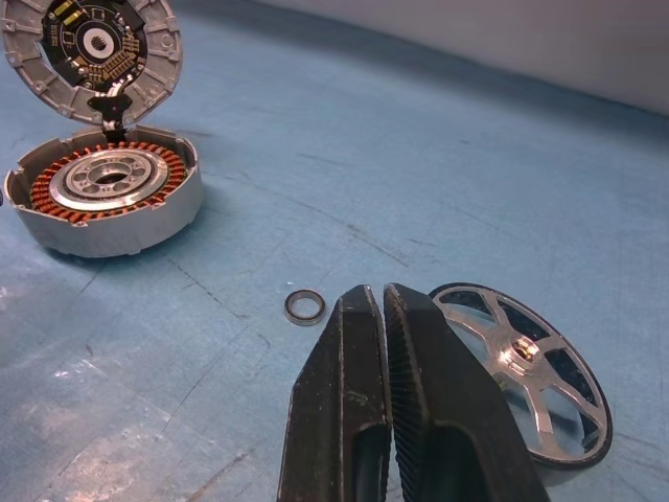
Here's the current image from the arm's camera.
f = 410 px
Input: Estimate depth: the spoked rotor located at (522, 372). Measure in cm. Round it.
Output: Roughly 17cm
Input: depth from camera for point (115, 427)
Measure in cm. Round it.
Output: Roughly 16cm
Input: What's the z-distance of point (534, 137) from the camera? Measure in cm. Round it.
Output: Roughly 38cm
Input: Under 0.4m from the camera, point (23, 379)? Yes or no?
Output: Yes
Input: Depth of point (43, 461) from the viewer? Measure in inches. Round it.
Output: Roughly 6in
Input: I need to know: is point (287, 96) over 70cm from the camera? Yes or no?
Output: No
